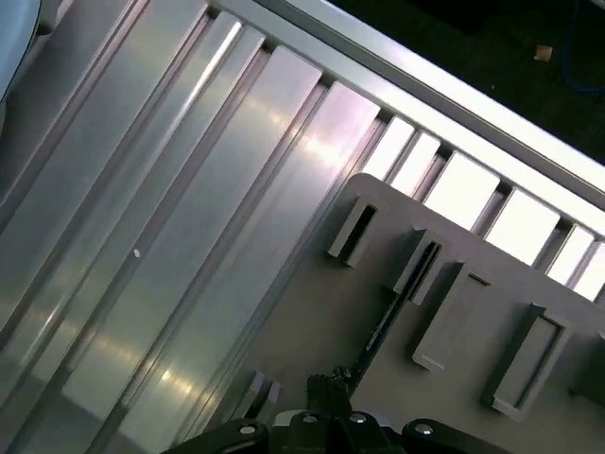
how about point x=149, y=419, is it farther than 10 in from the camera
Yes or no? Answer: No
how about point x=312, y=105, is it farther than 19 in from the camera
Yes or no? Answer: No
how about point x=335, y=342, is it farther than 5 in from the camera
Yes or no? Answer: Yes
